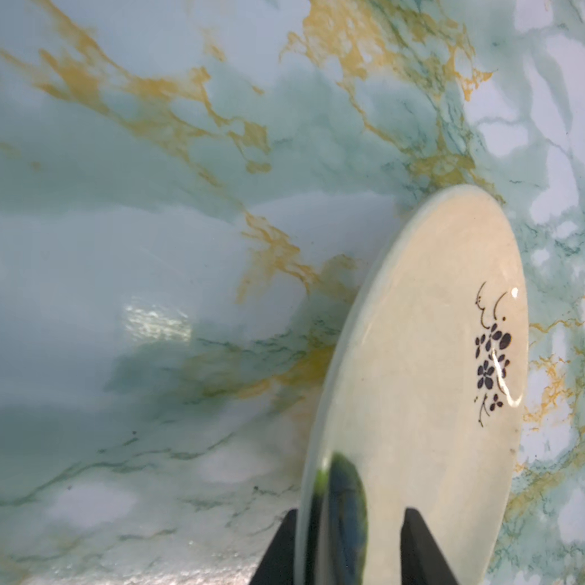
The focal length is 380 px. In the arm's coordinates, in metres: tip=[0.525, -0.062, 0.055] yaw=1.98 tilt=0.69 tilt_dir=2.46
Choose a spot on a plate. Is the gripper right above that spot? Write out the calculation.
Plate: at (419, 414)
Going straight down, the gripper lands at: (282, 466)
Offset right in the picture ~ 0.049 m
Offset up in the picture ~ 0.009 m
Picture right, in the arm's axes = (cos(yaw), sin(yaw)) = (cos(1.98), sin(1.98)) = (-0.398, 0.917)
Picture up, in the arm's axes = (-sin(yaw), cos(yaw)) = (-0.917, -0.398)
Move = offset right * picture right + offset up * picture up = 0.049 * (-0.398, 0.917) + 0.009 * (-0.917, -0.398) = (-0.028, 0.041) m
Goal = tip + move = (0.525, -0.062) + (-0.028, 0.041) = (0.497, -0.021) m
Length of the move = sqrt((-0.028)**2 + 0.041**2) = 0.050 m
Lined up (within 0.02 m)? 0.050 >= 0.02, so no
